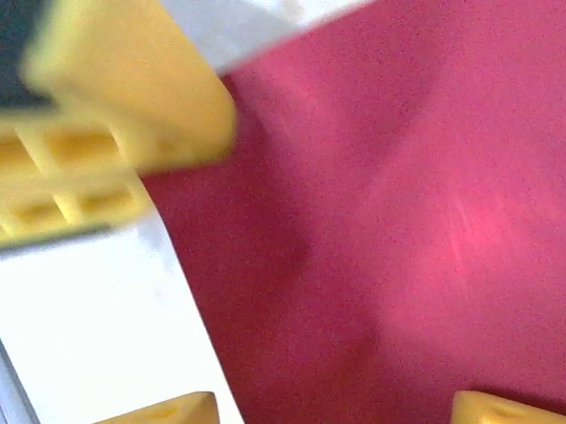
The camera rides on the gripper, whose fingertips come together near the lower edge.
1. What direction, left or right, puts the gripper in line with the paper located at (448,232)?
right
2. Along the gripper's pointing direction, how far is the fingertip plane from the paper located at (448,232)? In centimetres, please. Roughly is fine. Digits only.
2
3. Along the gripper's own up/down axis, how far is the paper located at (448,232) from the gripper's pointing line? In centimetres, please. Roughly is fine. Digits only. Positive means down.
-4
